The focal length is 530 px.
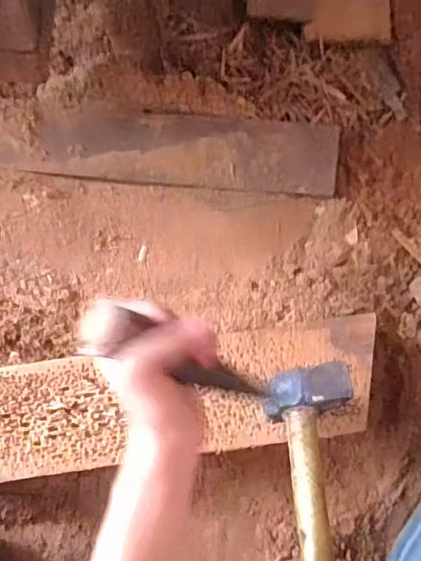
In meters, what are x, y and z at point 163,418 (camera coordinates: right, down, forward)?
(-0.030, 0.089, 0.331)

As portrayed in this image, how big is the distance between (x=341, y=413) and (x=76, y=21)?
1.873ft

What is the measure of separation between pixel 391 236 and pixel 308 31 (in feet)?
0.944

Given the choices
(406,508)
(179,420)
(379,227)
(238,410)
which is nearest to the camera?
(179,420)

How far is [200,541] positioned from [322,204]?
0.435 metres

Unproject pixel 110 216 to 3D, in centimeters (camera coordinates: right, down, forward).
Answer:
(-12.4, -7.6, 66.1)

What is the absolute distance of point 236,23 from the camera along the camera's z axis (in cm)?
75.0

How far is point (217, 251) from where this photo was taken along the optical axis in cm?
67.6

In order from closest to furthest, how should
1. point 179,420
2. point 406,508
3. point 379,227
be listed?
point 179,420 → point 406,508 → point 379,227

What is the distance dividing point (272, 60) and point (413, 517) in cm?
59.3

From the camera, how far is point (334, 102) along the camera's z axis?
734 millimetres

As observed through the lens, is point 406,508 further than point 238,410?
Yes

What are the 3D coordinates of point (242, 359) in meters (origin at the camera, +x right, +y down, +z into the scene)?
(0.034, 0.087, 0.572)

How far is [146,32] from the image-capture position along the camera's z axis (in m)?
0.713

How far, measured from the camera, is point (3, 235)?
63.9 centimetres

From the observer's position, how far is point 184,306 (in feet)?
2.128

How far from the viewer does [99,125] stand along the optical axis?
2.174 feet

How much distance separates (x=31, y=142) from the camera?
25.54 inches

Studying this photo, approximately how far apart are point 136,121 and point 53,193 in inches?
5.20

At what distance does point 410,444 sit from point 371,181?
1.082 feet

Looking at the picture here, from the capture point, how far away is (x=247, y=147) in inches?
27.09

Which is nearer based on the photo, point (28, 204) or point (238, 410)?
point (238, 410)
